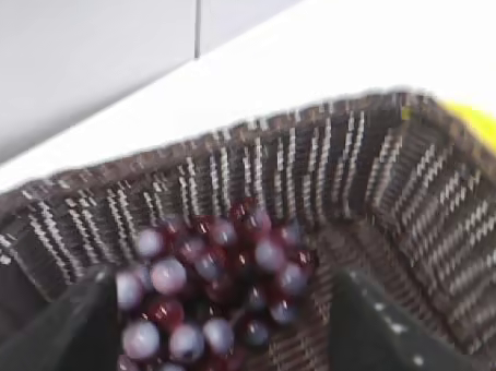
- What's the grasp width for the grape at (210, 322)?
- It measures about 0.6 inches.
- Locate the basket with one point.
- (320, 158)
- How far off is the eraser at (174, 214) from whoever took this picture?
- This image doesn't seem to have an eraser in it.
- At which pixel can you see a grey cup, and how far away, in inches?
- There isn't a grey cup in this view.
